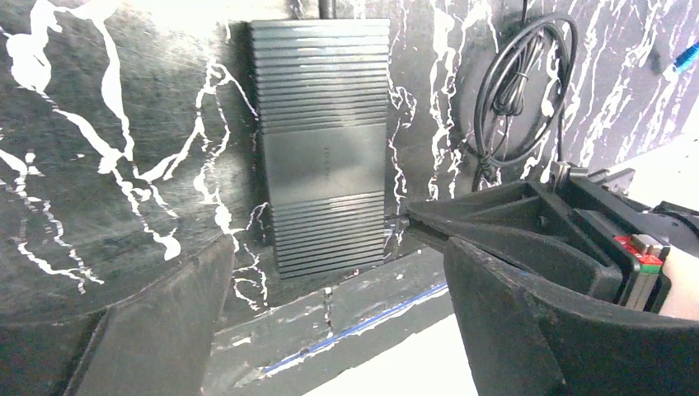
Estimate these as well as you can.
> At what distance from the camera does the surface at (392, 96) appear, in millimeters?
238 mm
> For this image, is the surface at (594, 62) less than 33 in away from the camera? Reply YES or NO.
YES
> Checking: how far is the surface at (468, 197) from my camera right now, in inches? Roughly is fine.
9 in
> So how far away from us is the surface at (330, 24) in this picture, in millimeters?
170 mm
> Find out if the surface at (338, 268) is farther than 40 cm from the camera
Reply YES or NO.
NO
